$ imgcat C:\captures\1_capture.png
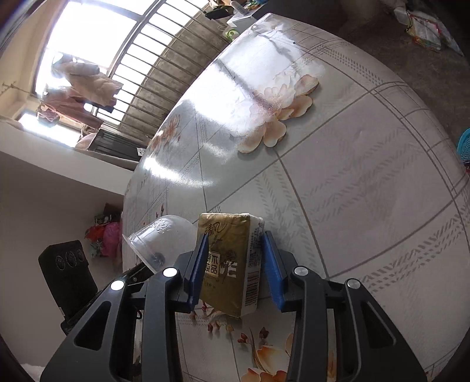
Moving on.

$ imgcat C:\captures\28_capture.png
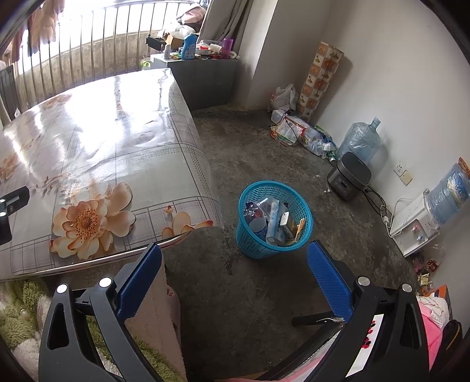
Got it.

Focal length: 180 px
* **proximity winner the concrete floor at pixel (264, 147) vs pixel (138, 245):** pixel (138, 245)
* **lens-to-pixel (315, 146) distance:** 118.9 cm
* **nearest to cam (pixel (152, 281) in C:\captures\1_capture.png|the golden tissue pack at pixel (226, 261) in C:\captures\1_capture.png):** pixel (152, 281) in C:\captures\1_capture.png
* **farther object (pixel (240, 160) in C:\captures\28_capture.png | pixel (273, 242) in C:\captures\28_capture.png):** pixel (240, 160) in C:\captures\28_capture.png
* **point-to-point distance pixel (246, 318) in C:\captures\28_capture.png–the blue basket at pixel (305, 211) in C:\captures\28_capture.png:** 43.2 cm
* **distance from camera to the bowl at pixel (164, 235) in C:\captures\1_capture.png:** 14.1 cm
